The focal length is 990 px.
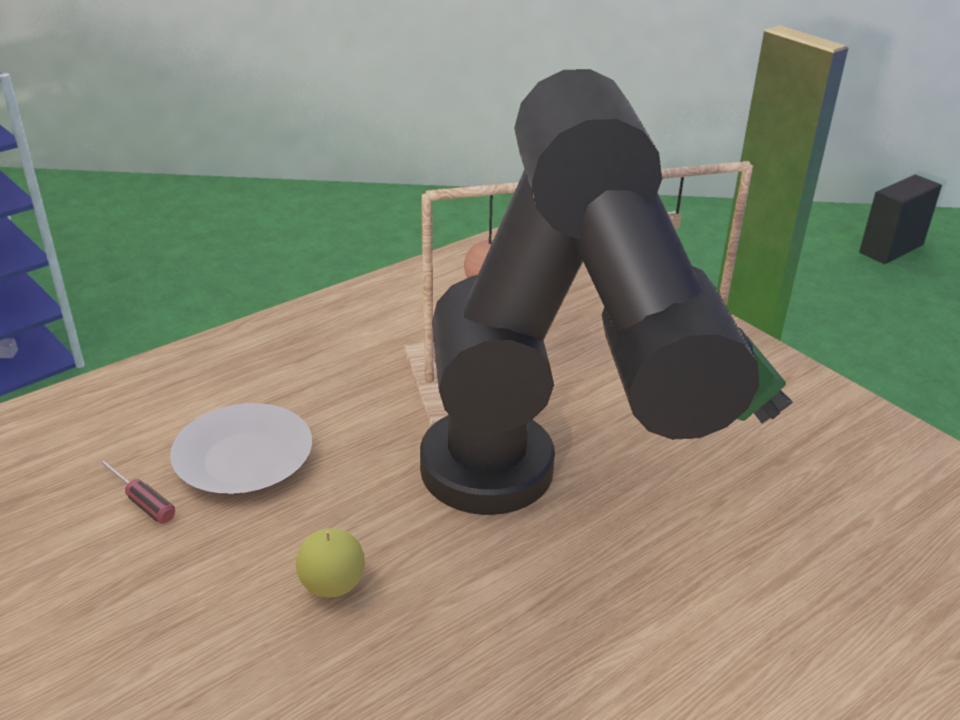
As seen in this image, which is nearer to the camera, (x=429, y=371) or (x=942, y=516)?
(x=942, y=516)

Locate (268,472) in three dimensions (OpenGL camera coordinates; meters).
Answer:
(-0.224, -0.119, -1.051)

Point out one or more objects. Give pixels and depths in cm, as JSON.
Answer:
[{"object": "screwdriver", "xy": [147, 499], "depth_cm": 99.0}]

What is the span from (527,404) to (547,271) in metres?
0.137

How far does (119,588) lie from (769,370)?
0.639 meters

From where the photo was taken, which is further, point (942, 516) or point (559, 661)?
point (942, 516)

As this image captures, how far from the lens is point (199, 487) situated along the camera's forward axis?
100.6 centimetres

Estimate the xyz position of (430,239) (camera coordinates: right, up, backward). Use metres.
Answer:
(-0.053, 0.129, -1.064)

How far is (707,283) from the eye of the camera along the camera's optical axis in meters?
0.865

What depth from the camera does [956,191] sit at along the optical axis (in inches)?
139.71

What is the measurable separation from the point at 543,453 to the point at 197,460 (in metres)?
0.369

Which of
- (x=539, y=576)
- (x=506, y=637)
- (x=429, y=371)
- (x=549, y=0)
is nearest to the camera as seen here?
(x=506, y=637)

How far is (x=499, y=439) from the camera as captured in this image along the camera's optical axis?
98.9 centimetres

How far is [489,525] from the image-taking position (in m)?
0.999

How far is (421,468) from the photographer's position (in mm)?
1039

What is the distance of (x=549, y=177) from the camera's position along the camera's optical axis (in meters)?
0.809

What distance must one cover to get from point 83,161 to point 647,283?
131.91 inches

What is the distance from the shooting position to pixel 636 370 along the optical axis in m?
0.799
